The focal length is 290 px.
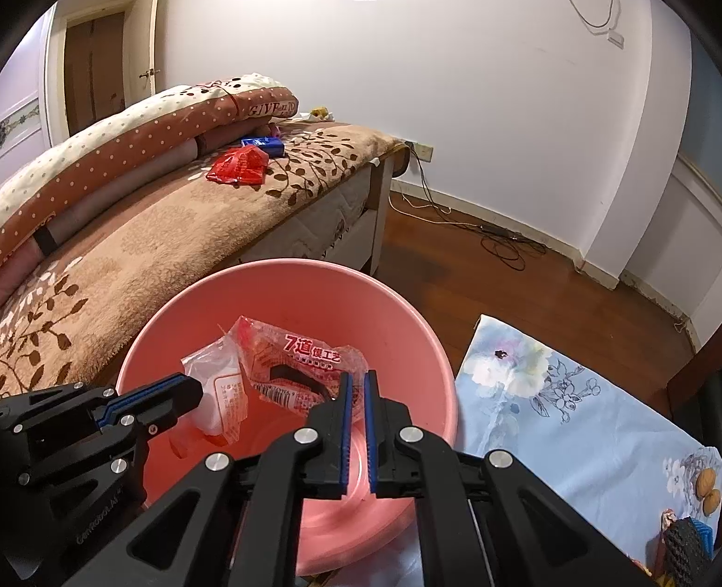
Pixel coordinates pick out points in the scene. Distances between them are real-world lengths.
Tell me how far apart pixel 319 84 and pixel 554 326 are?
69.20 inches

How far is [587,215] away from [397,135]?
1.149m

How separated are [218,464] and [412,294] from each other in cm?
98.8

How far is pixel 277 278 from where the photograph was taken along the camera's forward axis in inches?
9.30

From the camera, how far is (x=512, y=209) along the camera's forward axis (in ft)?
4.529

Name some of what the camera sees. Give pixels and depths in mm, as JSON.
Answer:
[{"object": "basin", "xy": [288, 291], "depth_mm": 243}, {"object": "wrapper", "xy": [297, 360], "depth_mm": 133}]

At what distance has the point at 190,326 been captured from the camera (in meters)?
0.205

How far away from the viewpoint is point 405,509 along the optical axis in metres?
0.106

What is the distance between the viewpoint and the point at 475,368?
0.211m

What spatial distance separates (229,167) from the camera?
0.384 m

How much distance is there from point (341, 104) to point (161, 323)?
1669mm

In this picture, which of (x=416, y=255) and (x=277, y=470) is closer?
(x=277, y=470)

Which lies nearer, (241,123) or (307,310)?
(307,310)

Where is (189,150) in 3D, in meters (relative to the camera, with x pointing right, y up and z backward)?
(-0.328, 0.280, -0.428)

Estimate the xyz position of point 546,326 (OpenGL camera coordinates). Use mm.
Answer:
(743, -120, -967)

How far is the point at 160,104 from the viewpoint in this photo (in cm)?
32.7

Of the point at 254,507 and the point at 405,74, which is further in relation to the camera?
the point at 405,74

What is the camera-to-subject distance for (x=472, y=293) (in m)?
1.048
